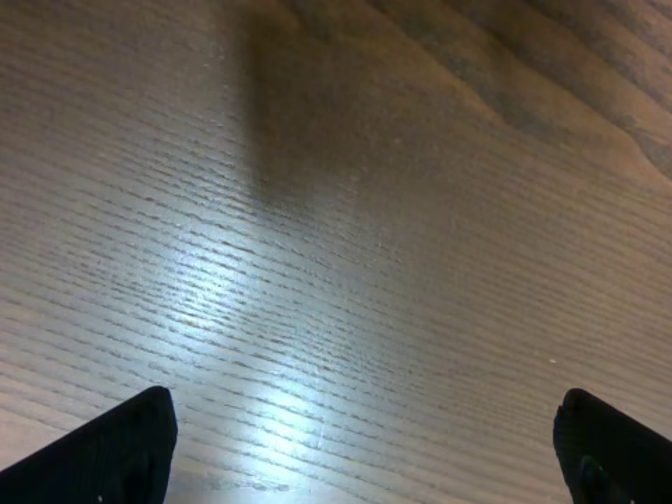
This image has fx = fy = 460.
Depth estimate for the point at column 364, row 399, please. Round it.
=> 20 cm
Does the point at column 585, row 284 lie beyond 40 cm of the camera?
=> no
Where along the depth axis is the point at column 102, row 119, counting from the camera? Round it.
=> 16 cm
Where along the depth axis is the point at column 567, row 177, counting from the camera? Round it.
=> 17 cm
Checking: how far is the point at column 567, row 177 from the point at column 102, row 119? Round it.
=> 17 cm
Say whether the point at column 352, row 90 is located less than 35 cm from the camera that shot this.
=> yes
